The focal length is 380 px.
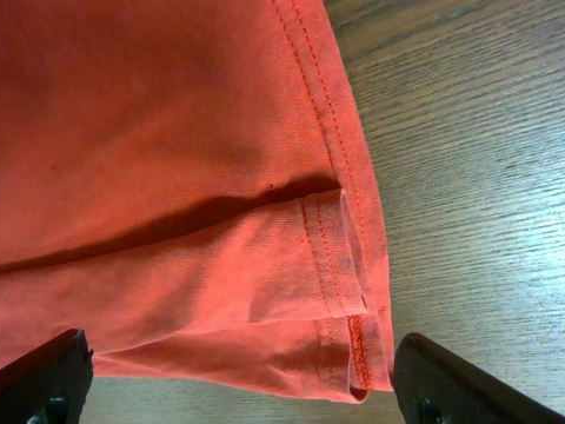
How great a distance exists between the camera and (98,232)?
18.5 cm

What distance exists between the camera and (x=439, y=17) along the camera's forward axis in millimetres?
128

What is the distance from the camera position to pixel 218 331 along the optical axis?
19.3cm

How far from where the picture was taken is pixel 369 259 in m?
0.17

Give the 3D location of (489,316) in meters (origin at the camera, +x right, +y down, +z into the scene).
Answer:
(0.090, 0.046, 0.176)

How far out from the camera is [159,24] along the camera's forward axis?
0.14 meters

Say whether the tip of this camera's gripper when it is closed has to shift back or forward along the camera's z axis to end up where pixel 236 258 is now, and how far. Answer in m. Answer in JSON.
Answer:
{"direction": "forward", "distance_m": 0.069}

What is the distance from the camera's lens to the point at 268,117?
0.487ft

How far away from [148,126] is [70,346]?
102 mm

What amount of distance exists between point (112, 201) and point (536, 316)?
0.20m

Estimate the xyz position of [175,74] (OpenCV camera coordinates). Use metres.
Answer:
(-0.042, -0.054, 0.146)

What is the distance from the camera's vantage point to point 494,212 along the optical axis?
0.15 m

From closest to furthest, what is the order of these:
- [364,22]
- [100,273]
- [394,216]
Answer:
[364,22], [394,216], [100,273]

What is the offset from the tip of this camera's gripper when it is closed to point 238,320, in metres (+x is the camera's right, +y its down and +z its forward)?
(-0.012, 0.018, 0.090)

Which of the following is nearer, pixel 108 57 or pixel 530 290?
pixel 108 57

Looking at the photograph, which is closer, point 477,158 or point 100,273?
point 477,158

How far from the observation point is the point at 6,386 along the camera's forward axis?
59 millimetres

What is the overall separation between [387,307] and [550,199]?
75 mm

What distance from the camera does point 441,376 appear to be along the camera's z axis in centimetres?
7.8

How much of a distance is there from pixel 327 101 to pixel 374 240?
6.1cm

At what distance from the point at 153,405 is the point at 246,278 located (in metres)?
0.14

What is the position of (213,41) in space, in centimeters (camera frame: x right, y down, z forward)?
(-2.6, -6.3, 13.9)

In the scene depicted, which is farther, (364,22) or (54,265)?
(54,265)

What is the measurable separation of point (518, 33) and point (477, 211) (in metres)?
0.06

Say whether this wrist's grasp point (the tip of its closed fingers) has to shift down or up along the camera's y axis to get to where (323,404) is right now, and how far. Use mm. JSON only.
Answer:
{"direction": "down", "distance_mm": 74}

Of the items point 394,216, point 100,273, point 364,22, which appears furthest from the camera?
point 100,273

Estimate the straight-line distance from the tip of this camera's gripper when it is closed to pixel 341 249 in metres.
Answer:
0.07
